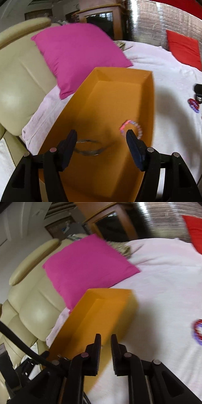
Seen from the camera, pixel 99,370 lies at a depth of 18.0cm.
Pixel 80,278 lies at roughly 38.1cm from the camera.
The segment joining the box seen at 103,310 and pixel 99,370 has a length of 19.7cm.
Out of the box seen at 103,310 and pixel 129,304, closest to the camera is pixel 129,304.
